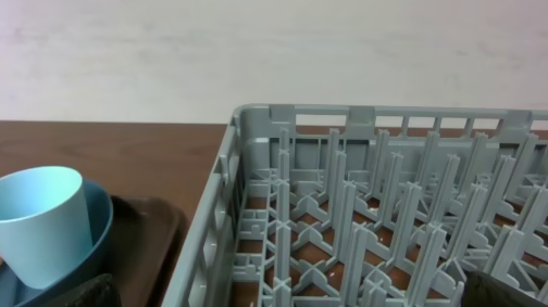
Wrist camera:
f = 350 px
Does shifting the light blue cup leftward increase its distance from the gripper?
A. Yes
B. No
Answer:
A. Yes
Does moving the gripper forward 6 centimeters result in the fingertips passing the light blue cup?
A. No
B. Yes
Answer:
A. No
